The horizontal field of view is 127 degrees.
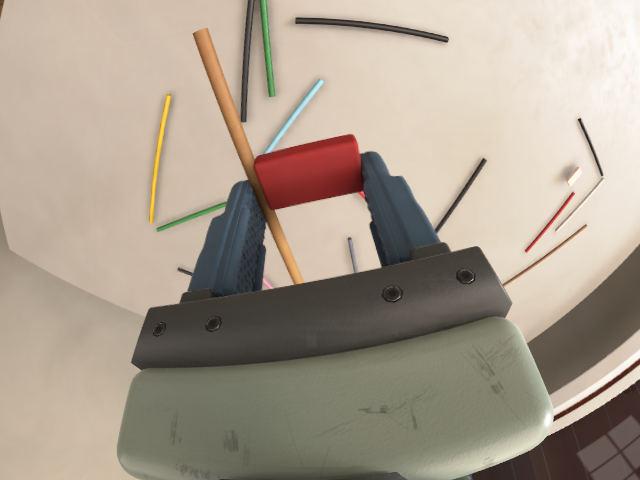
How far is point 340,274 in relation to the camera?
49.4cm

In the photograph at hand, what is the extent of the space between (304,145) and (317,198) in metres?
0.027

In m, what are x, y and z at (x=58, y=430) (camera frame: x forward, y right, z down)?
(0.581, -0.965, 0.703)

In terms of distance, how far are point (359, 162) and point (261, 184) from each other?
4.8 centimetres

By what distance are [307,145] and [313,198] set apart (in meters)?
0.027

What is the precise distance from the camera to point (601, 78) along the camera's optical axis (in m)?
0.252

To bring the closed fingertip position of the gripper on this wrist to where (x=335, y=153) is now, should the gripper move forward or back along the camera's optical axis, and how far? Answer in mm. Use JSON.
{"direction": "back", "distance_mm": 24}

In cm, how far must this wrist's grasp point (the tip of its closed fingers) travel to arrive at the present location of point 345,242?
30.1

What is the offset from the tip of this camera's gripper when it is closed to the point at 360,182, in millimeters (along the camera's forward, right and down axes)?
(-14, 25, 0)

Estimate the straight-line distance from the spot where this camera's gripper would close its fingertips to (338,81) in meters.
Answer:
0.205

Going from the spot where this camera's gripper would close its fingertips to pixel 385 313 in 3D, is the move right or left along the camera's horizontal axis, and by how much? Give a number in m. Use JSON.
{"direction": "right", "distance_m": 0.019}

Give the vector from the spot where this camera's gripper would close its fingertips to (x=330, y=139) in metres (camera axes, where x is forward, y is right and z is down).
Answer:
(-0.020, 0.011, -0.020)

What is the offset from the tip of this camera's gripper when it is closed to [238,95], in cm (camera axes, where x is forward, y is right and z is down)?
(14.0, -8.7, -13.7)

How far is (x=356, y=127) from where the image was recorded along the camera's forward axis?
1.074 feet

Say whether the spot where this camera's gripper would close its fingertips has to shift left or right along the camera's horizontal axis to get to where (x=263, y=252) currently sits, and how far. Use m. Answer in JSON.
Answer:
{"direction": "left", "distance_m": 0.021}

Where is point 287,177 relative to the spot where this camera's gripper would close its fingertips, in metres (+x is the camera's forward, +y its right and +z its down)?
(-0.017, -0.010, -0.002)

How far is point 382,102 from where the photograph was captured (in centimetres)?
30.7

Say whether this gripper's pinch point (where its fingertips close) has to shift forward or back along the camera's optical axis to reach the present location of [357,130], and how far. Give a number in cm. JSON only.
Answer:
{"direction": "forward", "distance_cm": 17.9}

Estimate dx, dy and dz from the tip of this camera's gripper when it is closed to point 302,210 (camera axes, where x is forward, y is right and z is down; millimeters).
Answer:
(252, -19, -14)

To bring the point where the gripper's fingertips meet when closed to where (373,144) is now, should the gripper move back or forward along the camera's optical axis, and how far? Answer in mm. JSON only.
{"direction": "forward", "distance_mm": 192}
